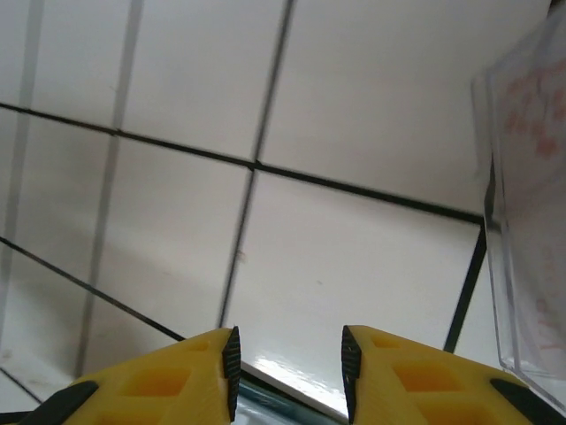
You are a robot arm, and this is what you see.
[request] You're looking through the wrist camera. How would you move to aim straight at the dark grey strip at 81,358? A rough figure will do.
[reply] Left by 13 cm, down by 11 cm
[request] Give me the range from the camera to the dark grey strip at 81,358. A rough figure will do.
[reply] ~23 cm
